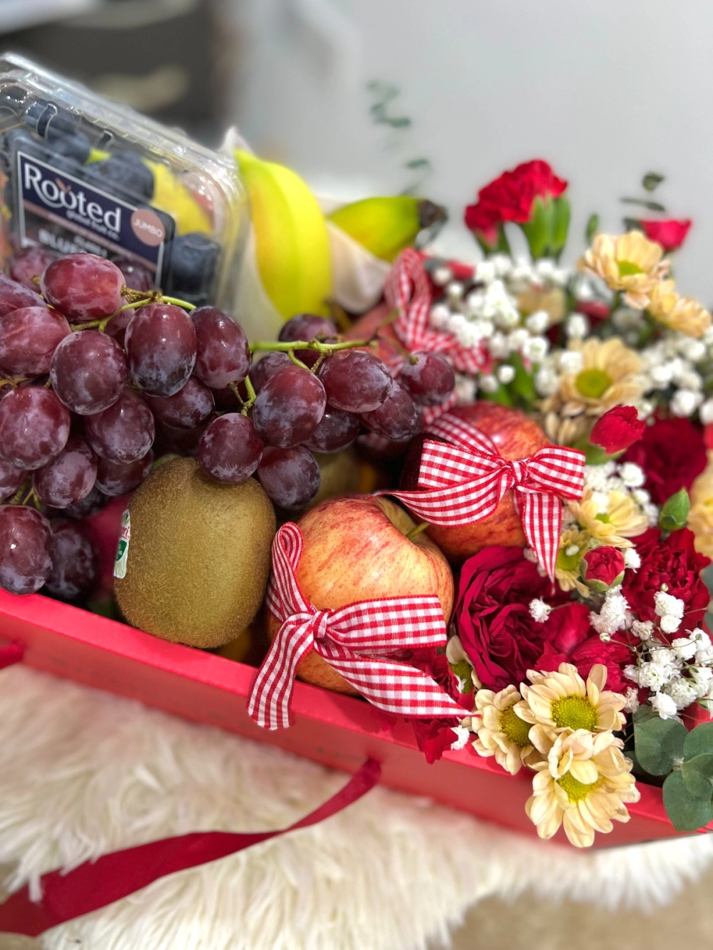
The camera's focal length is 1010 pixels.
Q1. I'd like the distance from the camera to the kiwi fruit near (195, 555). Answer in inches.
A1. 15.7 inches

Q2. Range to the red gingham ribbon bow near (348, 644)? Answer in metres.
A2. 0.392 metres

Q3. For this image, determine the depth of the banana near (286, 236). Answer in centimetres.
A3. 51.0 centimetres

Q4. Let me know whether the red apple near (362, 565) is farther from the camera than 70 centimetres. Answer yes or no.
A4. no

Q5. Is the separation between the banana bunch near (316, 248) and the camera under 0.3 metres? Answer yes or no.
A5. no

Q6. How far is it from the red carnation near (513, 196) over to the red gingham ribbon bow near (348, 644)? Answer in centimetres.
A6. 23.6 centimetres

